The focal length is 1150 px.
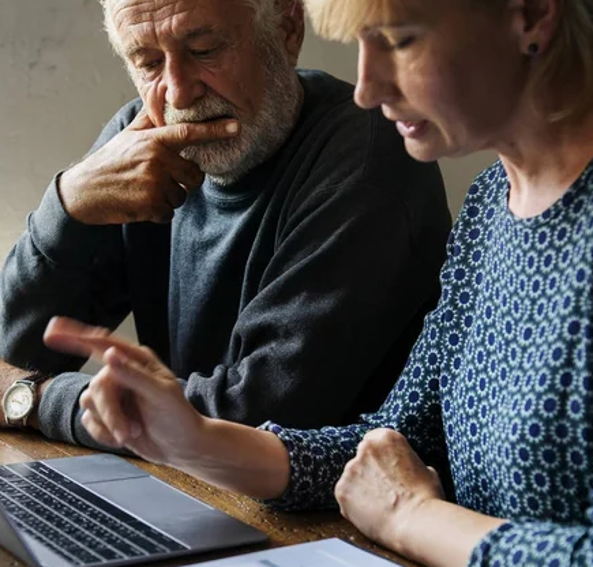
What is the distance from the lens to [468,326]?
1273mm

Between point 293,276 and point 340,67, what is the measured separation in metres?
1.53

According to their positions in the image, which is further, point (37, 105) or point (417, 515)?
point (37, 105)

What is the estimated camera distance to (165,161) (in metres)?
1.79

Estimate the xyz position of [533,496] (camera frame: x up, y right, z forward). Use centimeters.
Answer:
(-21, 23, 111)

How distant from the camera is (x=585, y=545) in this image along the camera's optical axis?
918 millimetres

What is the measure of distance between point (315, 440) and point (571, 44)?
0.54m

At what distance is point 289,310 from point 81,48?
4.13 feet

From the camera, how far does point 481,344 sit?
47.9 inches

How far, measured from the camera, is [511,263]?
3.88ft

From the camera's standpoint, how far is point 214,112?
69.7 inches

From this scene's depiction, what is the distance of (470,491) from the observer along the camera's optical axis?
1235mm

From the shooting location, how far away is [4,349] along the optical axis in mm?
1903

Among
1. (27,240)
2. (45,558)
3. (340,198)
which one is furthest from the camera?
(27,240)

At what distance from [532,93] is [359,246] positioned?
505mm

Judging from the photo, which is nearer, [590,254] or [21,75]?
[590,254]

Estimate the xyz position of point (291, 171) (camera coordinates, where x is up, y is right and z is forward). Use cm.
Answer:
(17, -1, 174)

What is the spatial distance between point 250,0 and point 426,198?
1.34 feet

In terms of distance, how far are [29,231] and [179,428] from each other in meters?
0.83

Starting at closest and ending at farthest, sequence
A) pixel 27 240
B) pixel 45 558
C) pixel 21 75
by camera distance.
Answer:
pixel 45 558 → pixel 27 240 → pixel 21 75

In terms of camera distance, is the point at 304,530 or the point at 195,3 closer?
the point at 304,530

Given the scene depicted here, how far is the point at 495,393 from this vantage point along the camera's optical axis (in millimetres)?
1169

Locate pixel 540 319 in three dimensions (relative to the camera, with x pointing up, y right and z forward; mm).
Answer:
(-35, 235, 1113)
